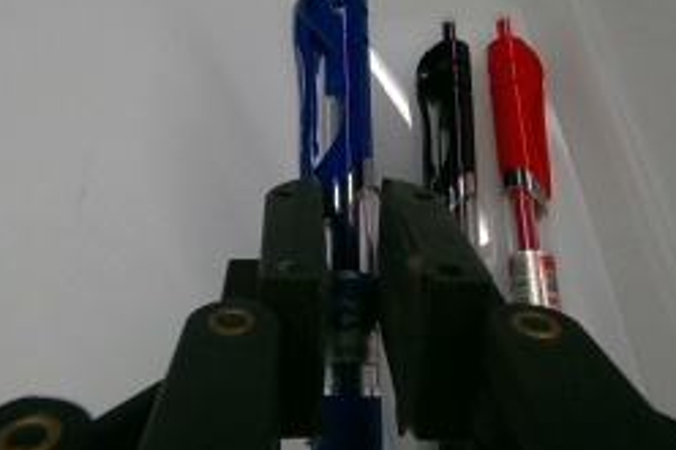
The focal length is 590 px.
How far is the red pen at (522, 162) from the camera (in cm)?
16.9
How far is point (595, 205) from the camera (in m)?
0.170
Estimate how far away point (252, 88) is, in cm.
18.2
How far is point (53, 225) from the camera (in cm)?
16.4
